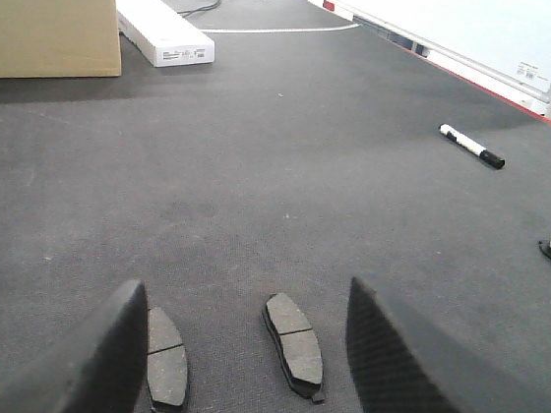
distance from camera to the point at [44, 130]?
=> 28.9 inches
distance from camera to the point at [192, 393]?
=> 15.3 inches
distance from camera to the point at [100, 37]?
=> 35.3 inches
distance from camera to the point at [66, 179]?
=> 24.7 inches
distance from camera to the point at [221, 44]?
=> 47.4 inches
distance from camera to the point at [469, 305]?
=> 20.0 inches
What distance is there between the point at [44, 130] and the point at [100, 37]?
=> 10.3 inches
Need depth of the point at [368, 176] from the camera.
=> 28.0 inches
